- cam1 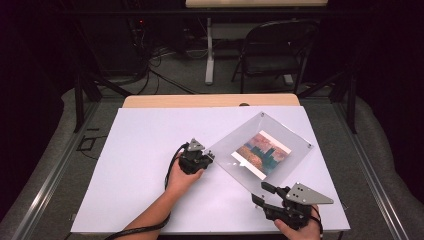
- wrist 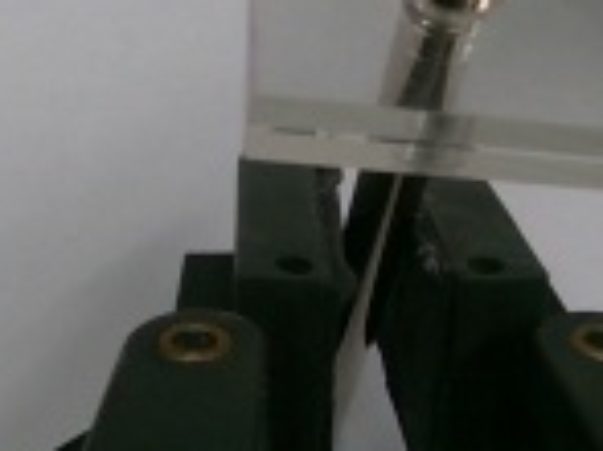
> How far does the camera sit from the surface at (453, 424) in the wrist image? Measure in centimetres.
Approximately 8.1 cm.
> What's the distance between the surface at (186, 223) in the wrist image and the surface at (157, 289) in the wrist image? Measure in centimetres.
Approximately 1.1 cm.
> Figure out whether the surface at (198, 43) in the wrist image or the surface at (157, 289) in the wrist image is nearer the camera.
The surface at (157, 289) in the wrist image.
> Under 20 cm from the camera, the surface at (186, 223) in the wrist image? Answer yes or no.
Yes.
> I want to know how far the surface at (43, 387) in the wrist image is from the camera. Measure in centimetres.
Approximately 11.3 cm.
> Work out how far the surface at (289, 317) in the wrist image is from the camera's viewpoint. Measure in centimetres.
Approximately 8.0 cm.
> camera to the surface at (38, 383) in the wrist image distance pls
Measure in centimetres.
Approximately 11.3 cm.
